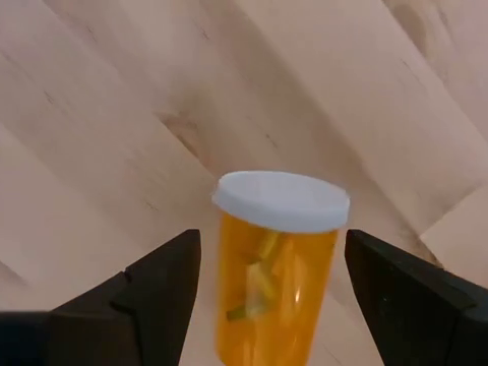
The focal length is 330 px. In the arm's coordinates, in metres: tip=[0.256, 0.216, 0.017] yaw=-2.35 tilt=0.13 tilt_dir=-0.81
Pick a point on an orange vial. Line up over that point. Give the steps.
Orange vial: pixel (272, 280)
Spot straight below the gripper: (277, 239)
Gap right in the picture: about -0.001 m
Gap up in the picture: about -0.013 m
Picture right, in the arm's axes = (cos(yaw), sin(yaw)) = (cos(-2.35), sin(-2.35)) = (-0.703, -0.711)
Picture up, in the arm's axes = (-sin(yaw), cos(yaw)) = (0.711, -0.703)
Move = gap right * picture right + gap up * picture up = -0.001 * (-0.703, -0.711) + (-0.013) * (0.711, -0.703) = (-0.009, 0.010) m
New position = tip + move = (0.256, 0.216) + (-0.009, 0.010) = (0.247, 0.226) m
Distance to move = sqrt((-0.009)^2 + 0.010^2) = 0.013 m
Already lined up (within 0.02 m)? 0.013 < 0.02, so yes
